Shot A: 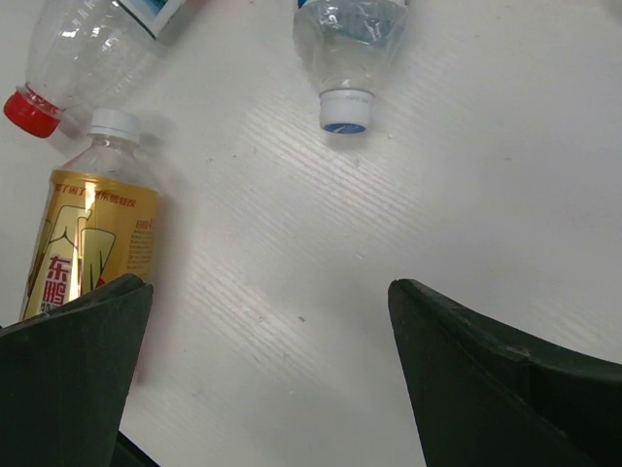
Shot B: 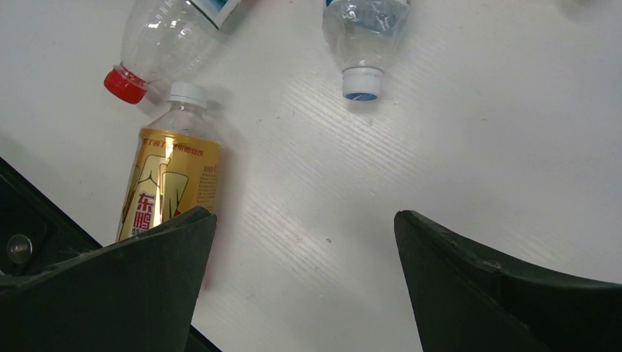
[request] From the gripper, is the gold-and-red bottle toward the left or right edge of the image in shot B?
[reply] left
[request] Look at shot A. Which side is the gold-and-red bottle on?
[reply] left
